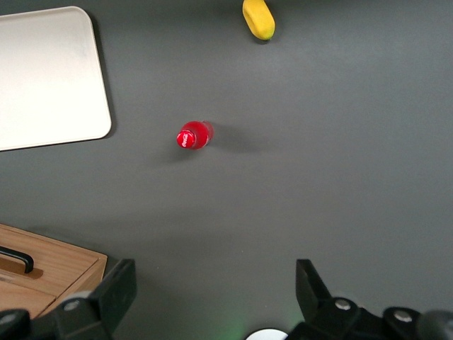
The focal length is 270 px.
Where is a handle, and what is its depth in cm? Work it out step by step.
Position in the image: (23, 256)
Edge pixels: (5, 247), (33, 268)
Apparent size = sqrt((33 - 5)^2 + (268 - 247)^2) = 35 px
True size: about 7.1 cm
Distance = focal length * true size / apparent size = 270 * 7.1 / 35 = 54.8 cm
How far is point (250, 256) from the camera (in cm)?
65.4
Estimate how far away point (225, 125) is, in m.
0.591
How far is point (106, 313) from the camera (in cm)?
11.1
